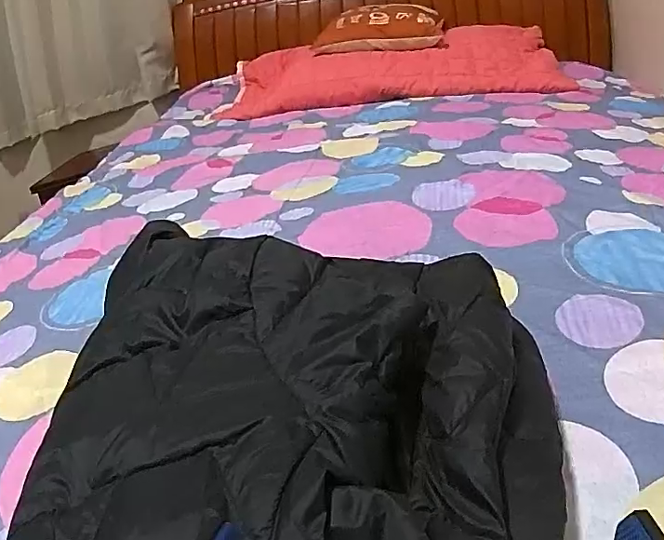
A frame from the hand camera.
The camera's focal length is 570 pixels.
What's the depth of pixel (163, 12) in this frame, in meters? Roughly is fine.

1.85 m

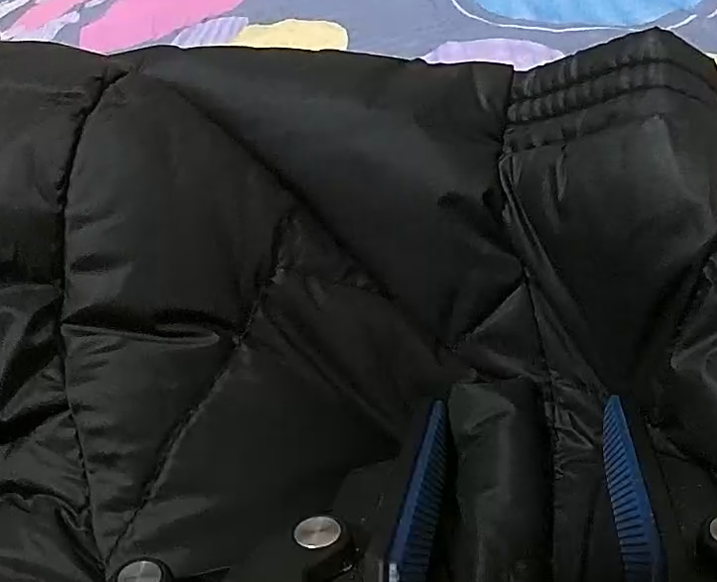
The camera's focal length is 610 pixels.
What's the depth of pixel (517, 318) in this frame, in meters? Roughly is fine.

0.12 m

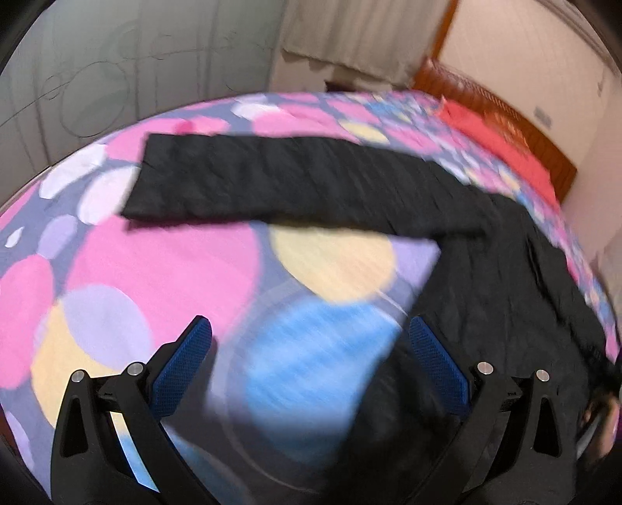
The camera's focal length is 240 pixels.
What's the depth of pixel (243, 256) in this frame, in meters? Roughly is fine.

0.16 m

